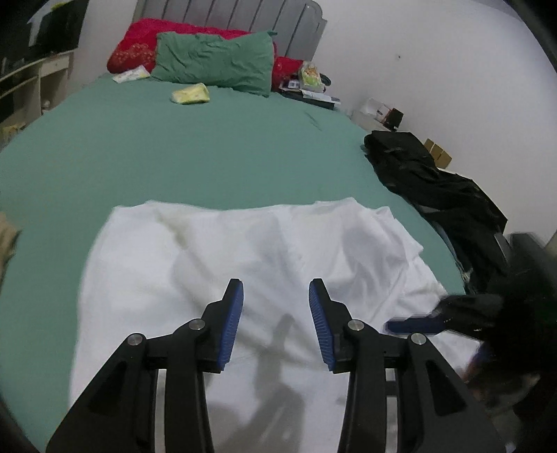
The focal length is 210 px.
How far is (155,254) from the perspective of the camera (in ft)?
0.58

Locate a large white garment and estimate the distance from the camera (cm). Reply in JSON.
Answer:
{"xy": [243, 265], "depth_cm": 18.7}

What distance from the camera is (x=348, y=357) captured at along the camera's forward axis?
0.07 meters

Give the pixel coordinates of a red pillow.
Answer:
(139, 42)

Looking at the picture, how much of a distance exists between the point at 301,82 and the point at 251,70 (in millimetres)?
422

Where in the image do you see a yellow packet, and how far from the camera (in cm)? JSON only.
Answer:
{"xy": [190, 94], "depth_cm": 52.9}

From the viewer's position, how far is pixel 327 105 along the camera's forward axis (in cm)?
109.4

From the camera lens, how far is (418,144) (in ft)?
2.03

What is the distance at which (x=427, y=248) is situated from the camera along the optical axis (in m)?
0.36

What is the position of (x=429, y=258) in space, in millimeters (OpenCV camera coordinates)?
(295, 59, 340)

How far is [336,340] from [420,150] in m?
0.76

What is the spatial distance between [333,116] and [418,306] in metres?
1.01

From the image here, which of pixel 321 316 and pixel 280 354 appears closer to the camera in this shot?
pixel 321 316

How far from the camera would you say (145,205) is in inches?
8.14

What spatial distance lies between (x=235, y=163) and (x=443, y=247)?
489 millimetres

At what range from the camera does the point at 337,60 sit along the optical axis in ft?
4.83

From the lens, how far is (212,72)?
0.75 meters

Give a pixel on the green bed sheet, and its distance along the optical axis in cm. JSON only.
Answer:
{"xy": [174, 153], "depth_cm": 31.8}

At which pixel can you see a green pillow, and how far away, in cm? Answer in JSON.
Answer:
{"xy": [215, 60], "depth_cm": 73.2}

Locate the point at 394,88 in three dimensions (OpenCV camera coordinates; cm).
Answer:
(132.8, -157.4, 178.4)

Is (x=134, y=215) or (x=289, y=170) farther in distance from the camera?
(x=289, y=170)

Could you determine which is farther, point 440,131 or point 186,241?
point 440,131
